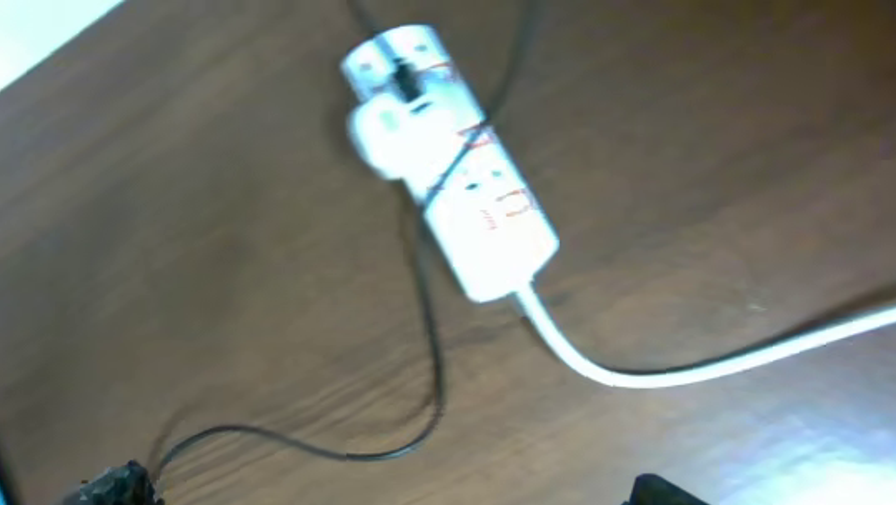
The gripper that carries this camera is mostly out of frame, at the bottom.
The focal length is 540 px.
Right now, the white adapter seen at column 490, row 225 is 28 cm from the gripper tips.
